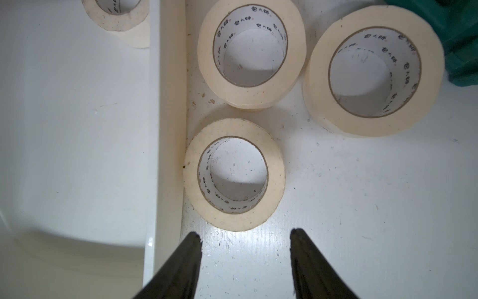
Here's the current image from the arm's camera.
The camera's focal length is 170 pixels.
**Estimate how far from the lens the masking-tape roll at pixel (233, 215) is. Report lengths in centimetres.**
About 18.7 centimetres.

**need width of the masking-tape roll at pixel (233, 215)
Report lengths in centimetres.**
About 11.4 centimetres.

